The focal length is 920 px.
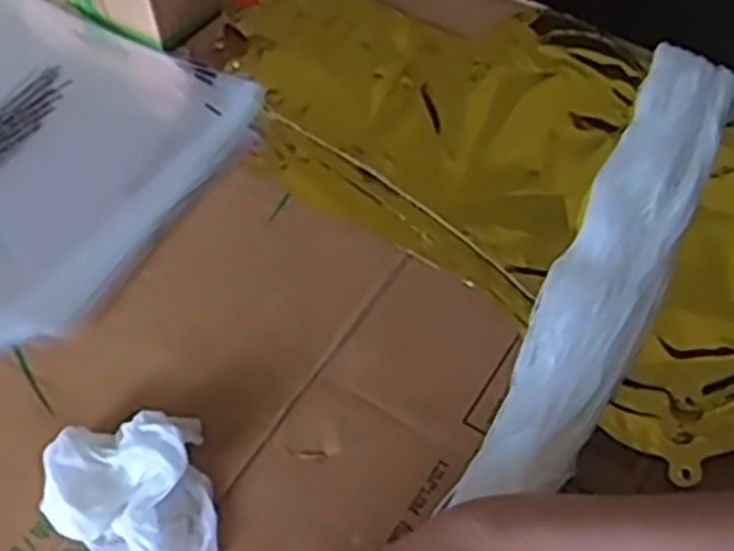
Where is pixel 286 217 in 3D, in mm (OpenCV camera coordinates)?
(-46, -33, 536)

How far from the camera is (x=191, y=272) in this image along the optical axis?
0.516 m

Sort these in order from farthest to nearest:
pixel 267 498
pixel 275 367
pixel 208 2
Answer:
pixel 208 2, pixel 275 367, pixel 267 498

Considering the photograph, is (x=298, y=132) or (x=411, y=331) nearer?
(x=411, y=331)

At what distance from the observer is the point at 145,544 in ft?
1.329

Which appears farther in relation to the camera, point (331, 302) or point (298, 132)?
point (298, 132)

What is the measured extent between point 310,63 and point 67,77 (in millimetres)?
154

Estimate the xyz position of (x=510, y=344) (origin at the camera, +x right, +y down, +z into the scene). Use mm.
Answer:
(76, 36, 484)

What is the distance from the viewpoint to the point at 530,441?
1.403 ft

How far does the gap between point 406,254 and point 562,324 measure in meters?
0.098

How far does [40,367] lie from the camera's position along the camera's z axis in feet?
1.557

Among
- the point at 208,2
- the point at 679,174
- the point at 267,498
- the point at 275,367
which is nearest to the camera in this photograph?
the point at 267,498

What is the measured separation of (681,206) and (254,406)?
0.877 feet

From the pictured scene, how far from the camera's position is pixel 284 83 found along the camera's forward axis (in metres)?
0.599

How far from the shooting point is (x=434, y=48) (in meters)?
0.616

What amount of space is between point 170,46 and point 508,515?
0.411 meters

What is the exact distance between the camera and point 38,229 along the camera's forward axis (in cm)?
52.7

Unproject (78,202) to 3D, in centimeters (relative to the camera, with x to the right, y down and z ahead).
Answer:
(-16.6, -4.2, 54.1)

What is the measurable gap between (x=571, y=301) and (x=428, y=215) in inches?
3.96

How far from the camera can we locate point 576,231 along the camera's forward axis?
522mm

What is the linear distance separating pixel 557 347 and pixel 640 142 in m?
0.161

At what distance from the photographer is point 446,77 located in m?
0.604
